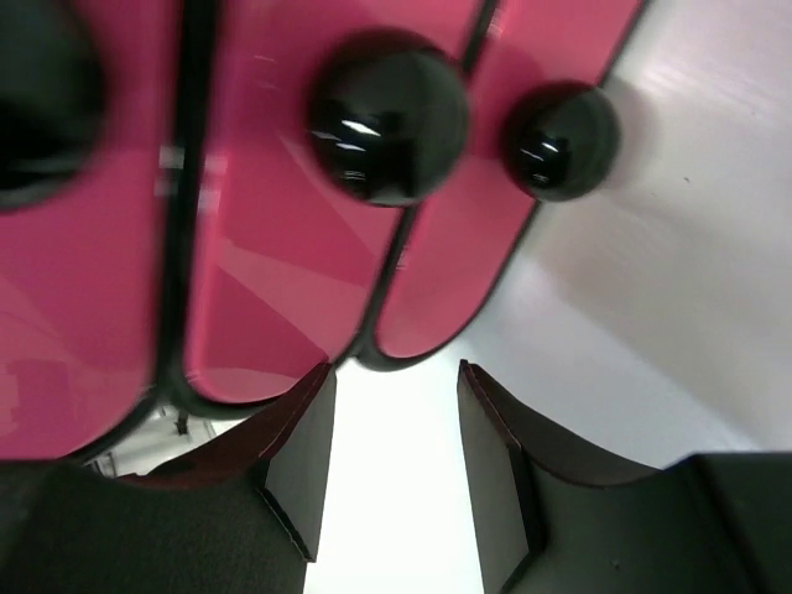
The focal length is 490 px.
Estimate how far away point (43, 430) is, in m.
0.106
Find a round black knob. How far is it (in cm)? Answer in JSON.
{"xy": [562, 135], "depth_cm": 11.7}
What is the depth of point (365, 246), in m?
0.127
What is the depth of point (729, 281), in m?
0.132
